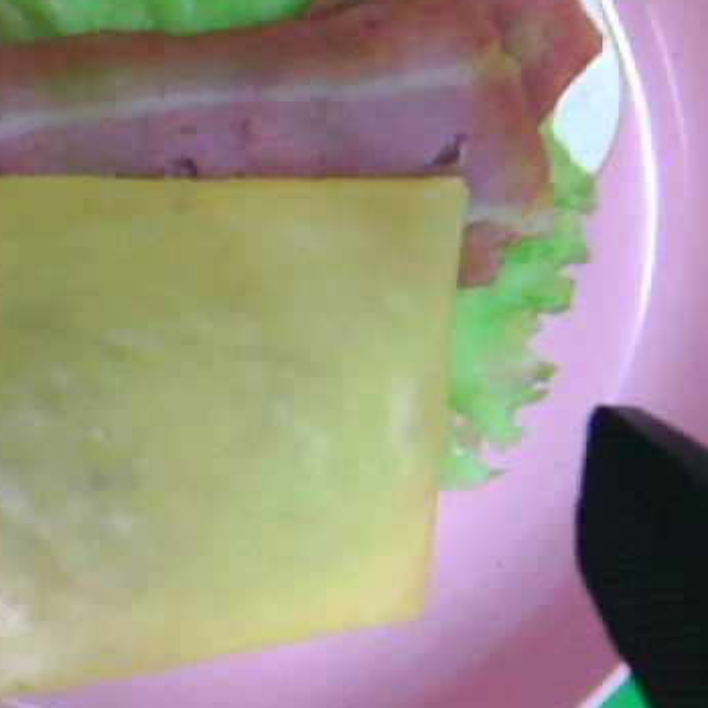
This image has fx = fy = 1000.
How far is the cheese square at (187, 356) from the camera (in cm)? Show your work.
Physical size ≈ 7.1 cm
Edge pixels: (187, 181), (187, 662)
Apparent size = 662 − 181 = 481 px
Depth = focal length × physical size ÷ apparent size = 1000 × 7.1 ÷ 481 = 14.8 cm
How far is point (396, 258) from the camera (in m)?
0.150
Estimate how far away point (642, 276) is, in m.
0.201
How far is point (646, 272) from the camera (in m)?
0.201
